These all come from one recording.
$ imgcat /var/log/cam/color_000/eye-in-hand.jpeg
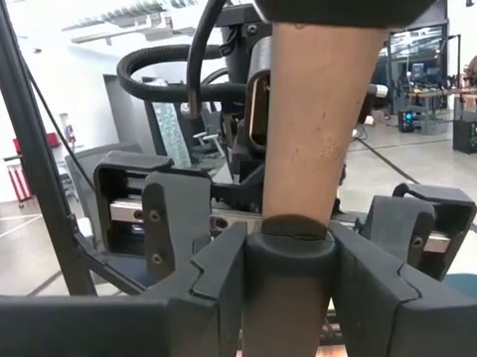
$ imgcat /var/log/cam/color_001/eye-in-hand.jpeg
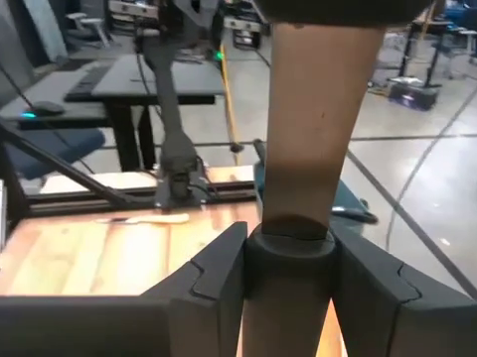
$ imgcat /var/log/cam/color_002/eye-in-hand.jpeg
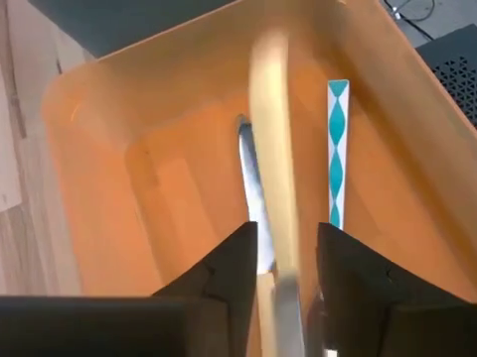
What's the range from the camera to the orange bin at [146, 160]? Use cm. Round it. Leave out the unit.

23

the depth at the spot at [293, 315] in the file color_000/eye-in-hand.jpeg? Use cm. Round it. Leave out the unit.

9

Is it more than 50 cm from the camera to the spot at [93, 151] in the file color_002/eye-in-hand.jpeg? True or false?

false

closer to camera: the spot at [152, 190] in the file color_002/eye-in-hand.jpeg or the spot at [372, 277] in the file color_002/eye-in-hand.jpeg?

spot at [372, 277] in the file color_002/eye-in-hand.jpeg

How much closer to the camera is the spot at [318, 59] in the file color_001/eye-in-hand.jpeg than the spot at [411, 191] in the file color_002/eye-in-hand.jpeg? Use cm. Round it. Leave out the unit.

13

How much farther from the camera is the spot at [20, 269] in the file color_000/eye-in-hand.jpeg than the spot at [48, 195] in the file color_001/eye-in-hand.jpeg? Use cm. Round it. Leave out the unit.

236

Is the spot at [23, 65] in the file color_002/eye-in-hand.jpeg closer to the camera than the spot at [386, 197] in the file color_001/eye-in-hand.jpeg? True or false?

true

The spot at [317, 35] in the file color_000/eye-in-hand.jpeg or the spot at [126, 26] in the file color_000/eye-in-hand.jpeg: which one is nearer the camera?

spot at [317, 35] in the file color_000/eye-in-hand.jpeg

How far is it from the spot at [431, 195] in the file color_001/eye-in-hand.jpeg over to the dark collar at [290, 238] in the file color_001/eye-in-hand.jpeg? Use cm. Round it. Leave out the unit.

271

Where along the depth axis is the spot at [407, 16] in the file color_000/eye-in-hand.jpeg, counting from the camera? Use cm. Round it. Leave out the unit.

6

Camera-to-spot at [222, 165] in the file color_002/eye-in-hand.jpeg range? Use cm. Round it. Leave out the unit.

22

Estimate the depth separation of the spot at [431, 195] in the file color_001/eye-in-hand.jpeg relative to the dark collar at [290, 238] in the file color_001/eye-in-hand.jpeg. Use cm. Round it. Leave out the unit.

227

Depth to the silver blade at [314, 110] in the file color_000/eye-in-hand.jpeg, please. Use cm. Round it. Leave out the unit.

7

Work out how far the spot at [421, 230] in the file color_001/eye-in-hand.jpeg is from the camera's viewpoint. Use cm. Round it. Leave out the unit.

202

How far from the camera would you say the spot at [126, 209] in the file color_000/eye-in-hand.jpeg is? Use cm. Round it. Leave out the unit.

16

